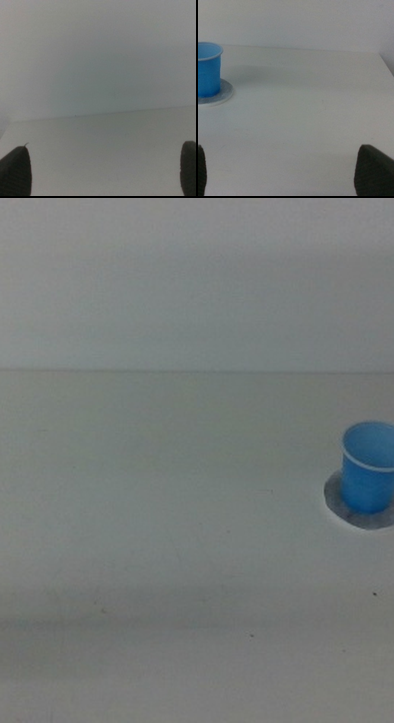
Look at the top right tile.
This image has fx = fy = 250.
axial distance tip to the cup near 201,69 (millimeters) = 264
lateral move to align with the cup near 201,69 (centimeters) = left: 10.7
